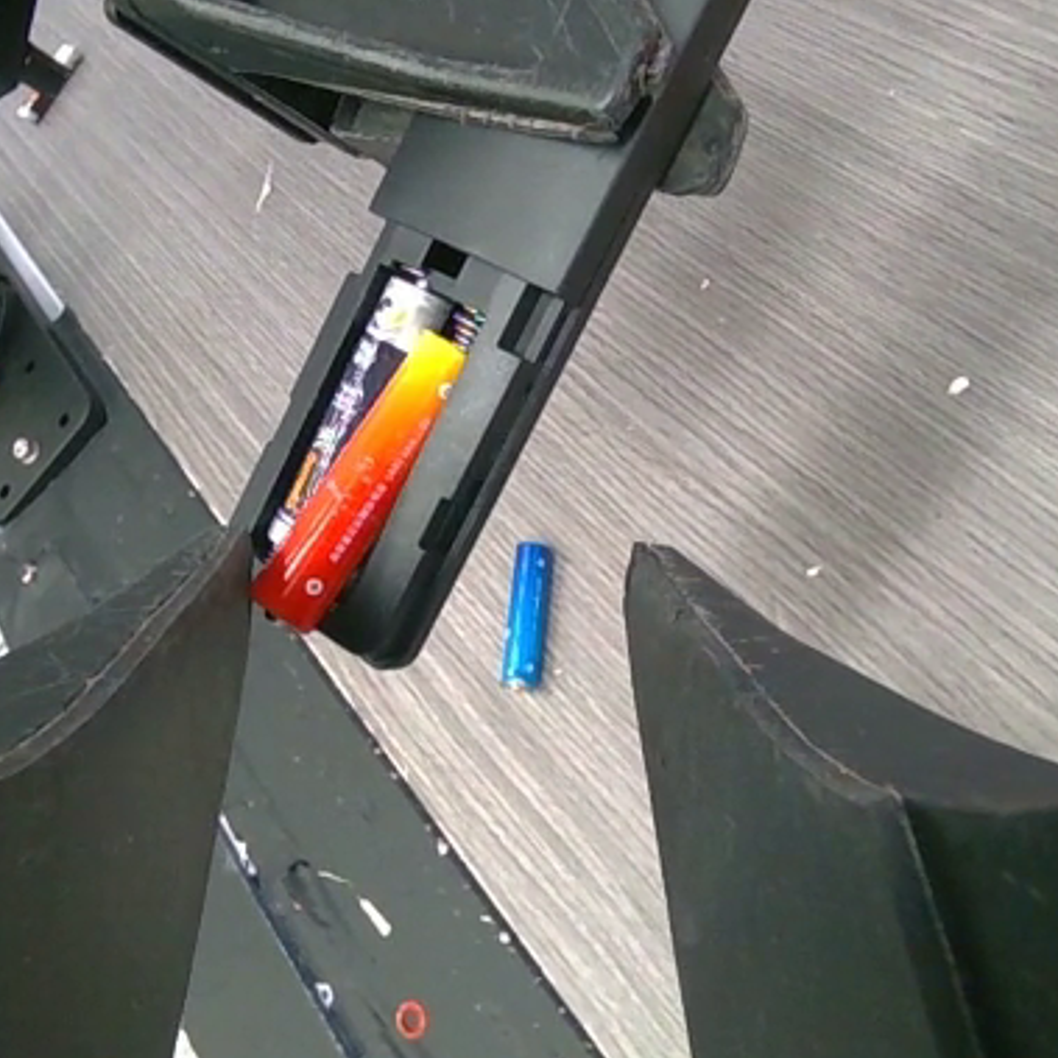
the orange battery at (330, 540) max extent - 0.042 m.
